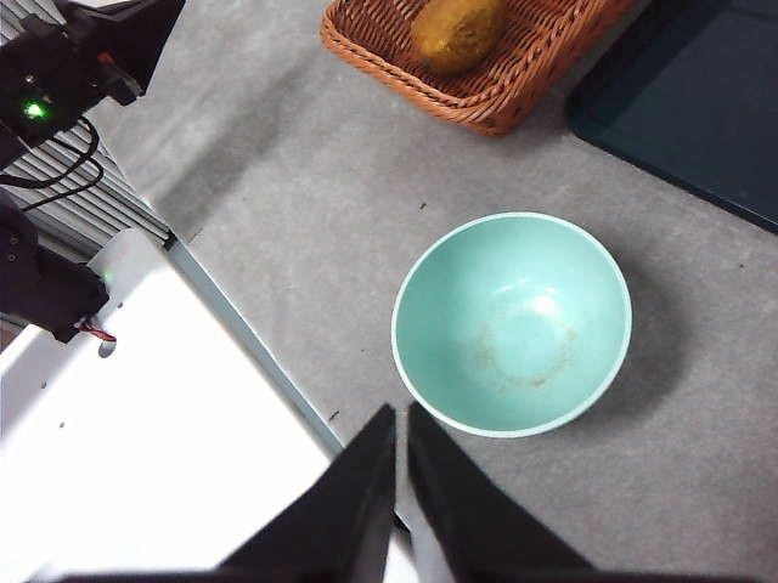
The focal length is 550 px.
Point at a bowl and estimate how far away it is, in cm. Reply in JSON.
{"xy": [512, 318], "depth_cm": 32.8}
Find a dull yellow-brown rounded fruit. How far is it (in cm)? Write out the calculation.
Position in the image: (455, 33)
Opposite edges: (412, 37), (500, 37)
Apparent size = 500 - 412 = 88 px
Actual size ~ 6.3 cm
Distance = focal length * actual size / apparent size = 550 * 6.3 / 88 = 39.4 cm
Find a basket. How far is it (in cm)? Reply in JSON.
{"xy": [490, 97], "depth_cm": 32.7}
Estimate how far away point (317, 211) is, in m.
0.431
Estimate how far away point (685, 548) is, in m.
0.253
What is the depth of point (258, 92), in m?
0.523
